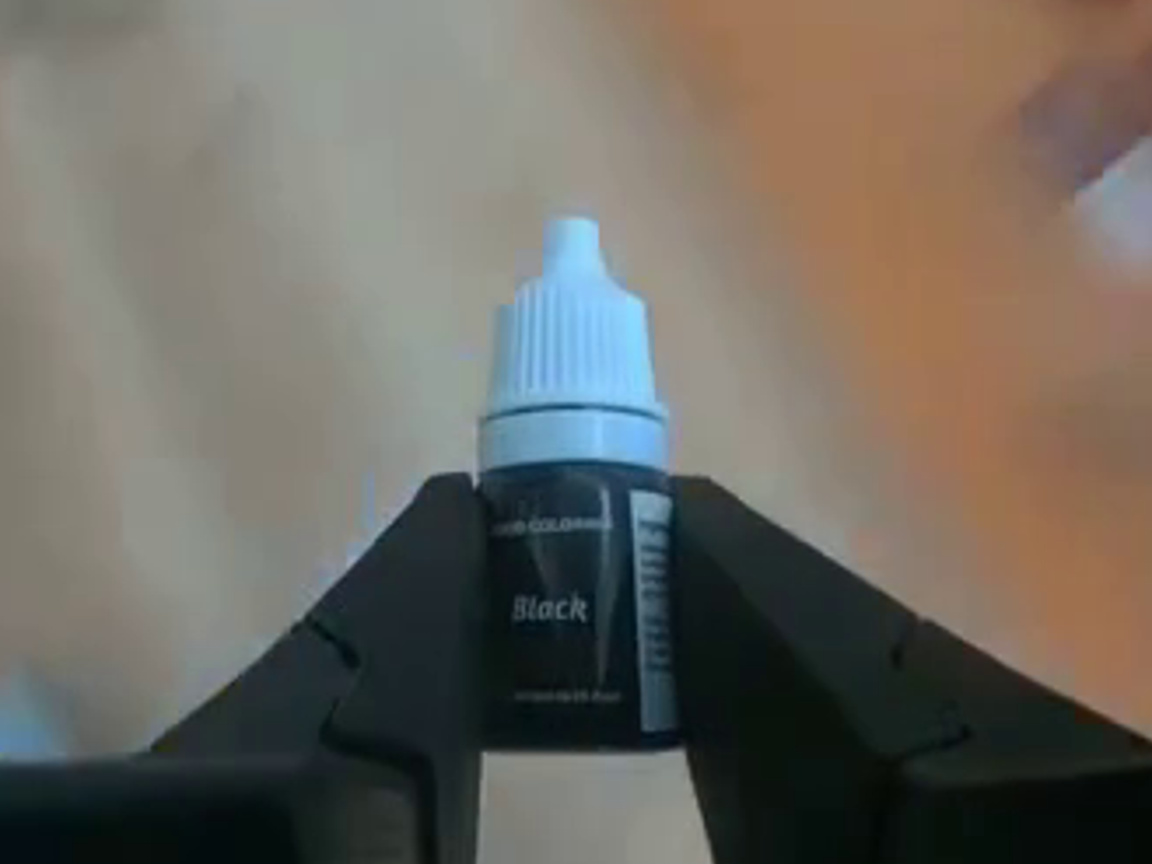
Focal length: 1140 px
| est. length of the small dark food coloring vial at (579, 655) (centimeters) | 4.9 |
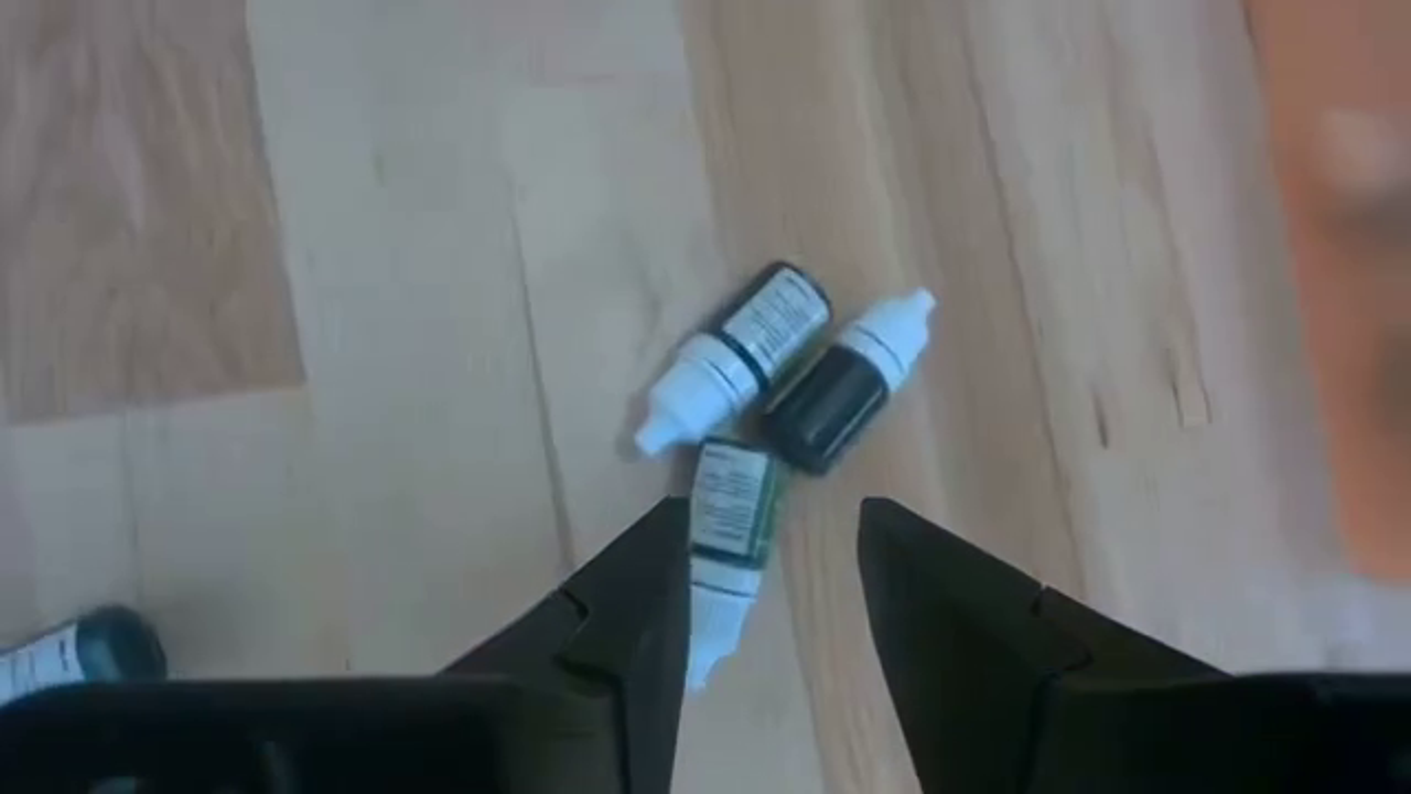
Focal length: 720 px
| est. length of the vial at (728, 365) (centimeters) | 4.8 |
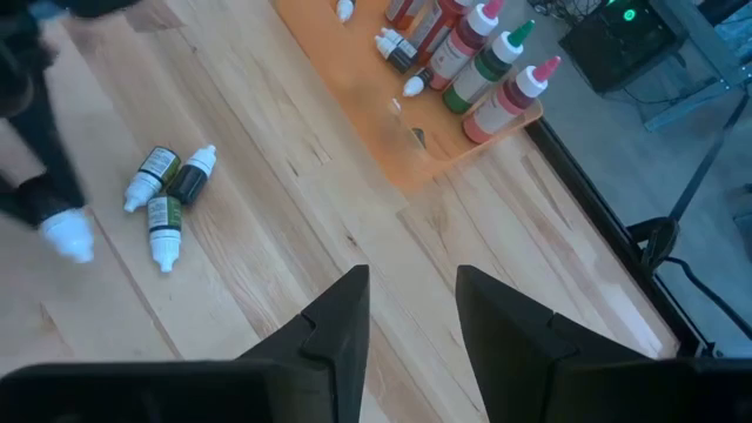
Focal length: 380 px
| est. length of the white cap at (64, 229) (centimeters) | 2.6 |
